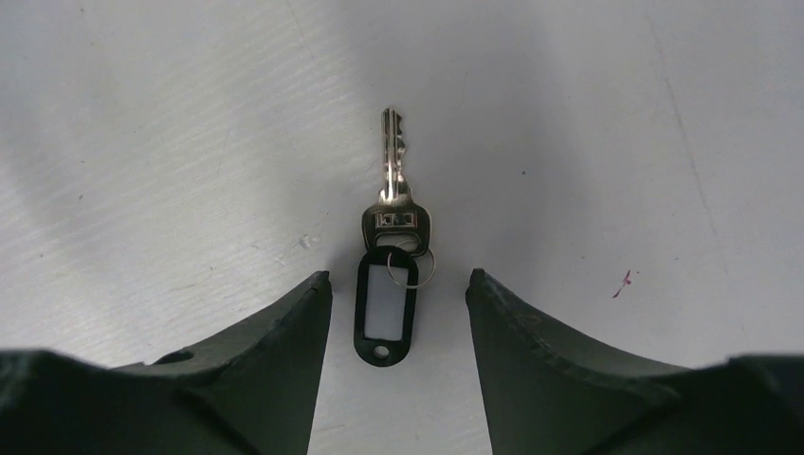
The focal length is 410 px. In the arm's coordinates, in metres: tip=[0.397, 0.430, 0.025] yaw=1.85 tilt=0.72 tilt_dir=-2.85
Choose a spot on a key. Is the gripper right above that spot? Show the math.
Key: at (396, 203)
Going straight down, the gripper lands at: (399, 279)
Gap right in the image ~ 0.000 m
Gap up in the image ~ 0.028 m
Image right, in the arm's axes = (cos(yaw), sin(yaw)) = (cos(1.85), sin(1.85)) = (-0.276, 0.961)
Image up, in the arm's axes = (-sin(yaw), cos(yaw)) = (-0.961, -0.276)
Move = gap right * image right + gap up * image up = 0.000 * (-0.276, 0.961) + 0.028 * (-0.961, -0.276) = (-0.027, -0.008) m
Goal = tip + move = (0.397, 0.430) + (-0.027, -0.008) = (0.370, 0.422) m
Length of the move = sqrt((-0.027)**2 + (-0.008)**2) = 0.028 m
Lined up (within 0.02 m)? 0.028 >= 0.02, so no
